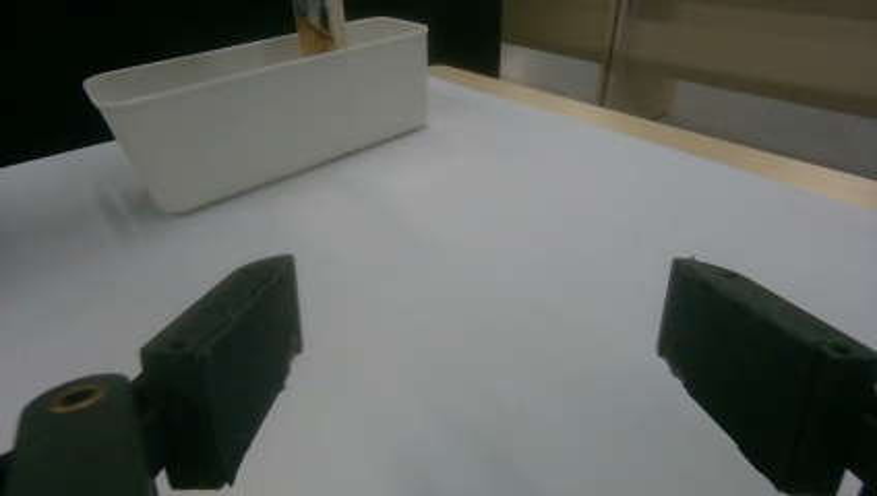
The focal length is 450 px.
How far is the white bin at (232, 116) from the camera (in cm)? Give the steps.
True size ≈ 25.6 cm
Edges: (122, 146), (424, 84)
Size in pixels = √((424 - 122)² + (146 - 84)²) = 308 px
Distance from the camera = focal length · true size / size in pixels = 450 · 25.6 / 308 = 37.4 cm
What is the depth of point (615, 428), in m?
0.197
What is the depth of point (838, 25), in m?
1.213
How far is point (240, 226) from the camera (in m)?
0.341
